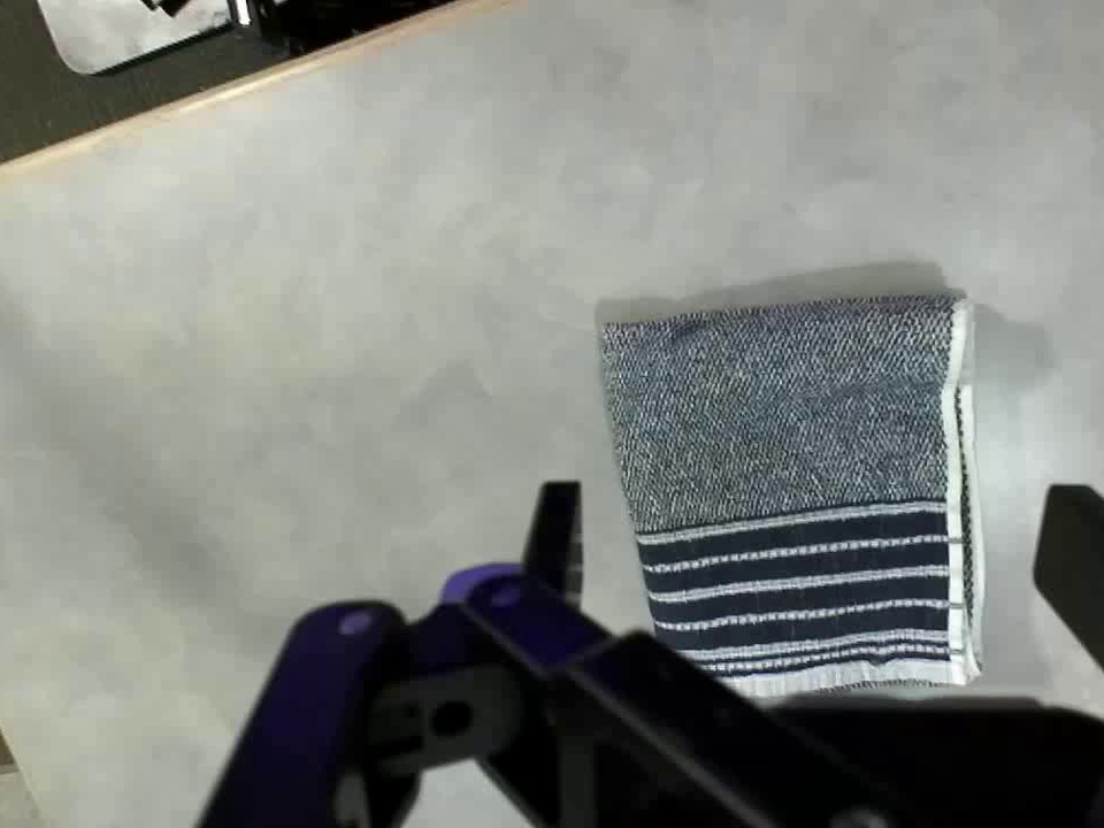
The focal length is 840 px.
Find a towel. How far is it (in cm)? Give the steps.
Location: (792, 412)
Endpoints: (784, 305), (808, 691)
Apparent size = sqrt((808 - 784)^2 + (691 - 305)^2) = 387 px
True size: about 24.2 cm
Distance from the camera = focal length * true size / apparent size = 840 * 24.2 / 387 = 52.5 cm
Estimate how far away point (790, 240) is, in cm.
49.6
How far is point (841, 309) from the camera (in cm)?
46.8
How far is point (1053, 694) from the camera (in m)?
0.55
